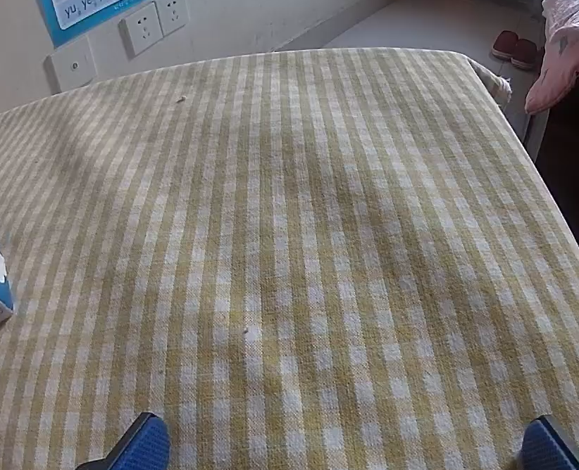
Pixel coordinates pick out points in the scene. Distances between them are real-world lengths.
The vector from pixel (x=244, y=399) to pixel (x=190, y=55) has a length of 95.5 cm.
In this image, the depth of pixel (x=544, y=410) is roughly 10.0 cm.
Pixel (x=246, y=221) and pixel (x=259, y=402) differ in depth, and the closer of them is pixel (x=259, y=402).
Pixel (x=244, y=399) is at a depth of 11.5 cm.
Relative to the camera, pixel (x=190, y=55) sits at a depth of 92.1 cm.
Between pixel (x=53, y=15) and pixel (x=492, y=67), the greater distance from the camera belongs to pixel (x=492, y=67).
The actual distance between pixel (x=259, y=402) and pixel (x=544, y=410) is close to 8.2 cm.
